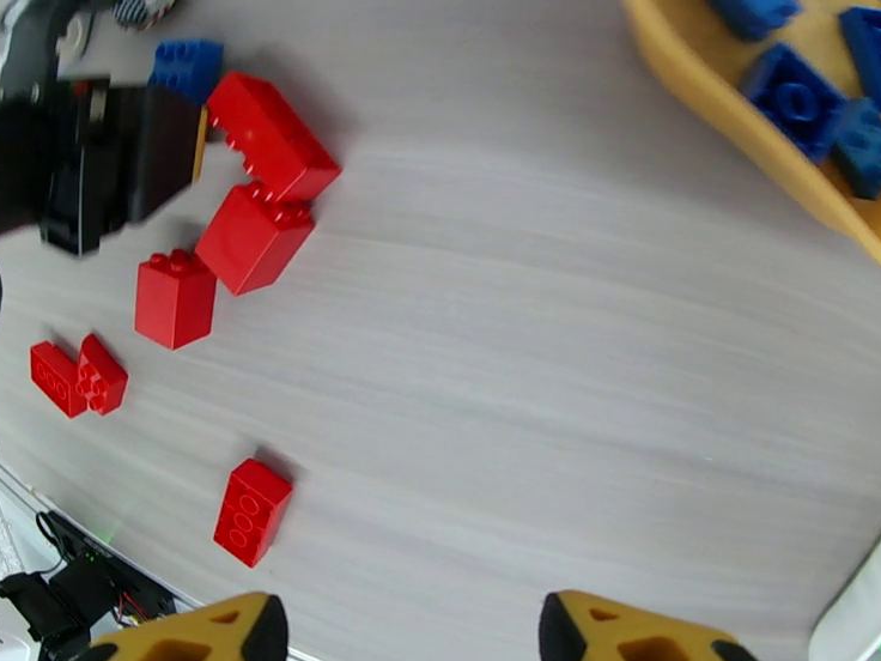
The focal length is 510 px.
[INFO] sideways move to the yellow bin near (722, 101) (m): right by 0.079
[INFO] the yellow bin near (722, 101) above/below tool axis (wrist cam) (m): up by 0.102
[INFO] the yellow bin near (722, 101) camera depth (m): 0.101
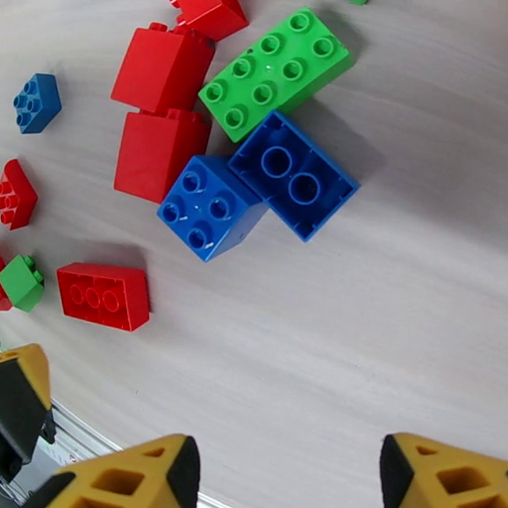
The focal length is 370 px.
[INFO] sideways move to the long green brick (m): left by 0.011
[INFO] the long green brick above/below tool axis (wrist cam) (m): up by 0.095
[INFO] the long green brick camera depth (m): 0.136
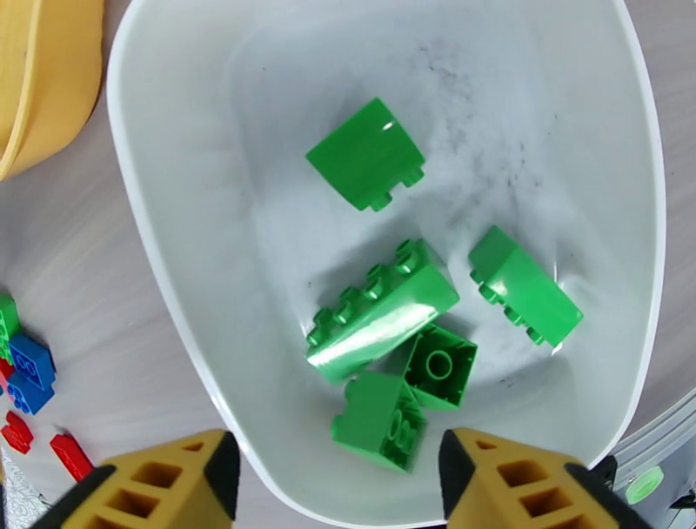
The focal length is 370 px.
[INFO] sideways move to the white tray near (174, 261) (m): left by 0.056
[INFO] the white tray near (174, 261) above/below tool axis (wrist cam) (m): up by 0.038
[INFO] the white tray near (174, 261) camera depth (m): 0.106
